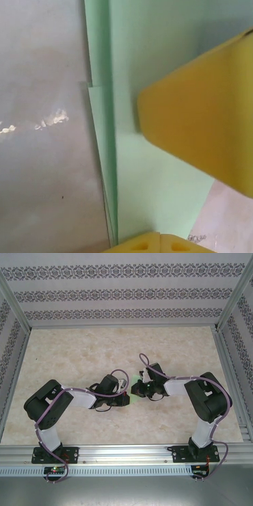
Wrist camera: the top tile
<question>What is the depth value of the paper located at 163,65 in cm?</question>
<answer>9.6 cm.</answer>
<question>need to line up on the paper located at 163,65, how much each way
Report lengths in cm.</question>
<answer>Right: 0.1 cm, then up: 5.7 cm.</answer>
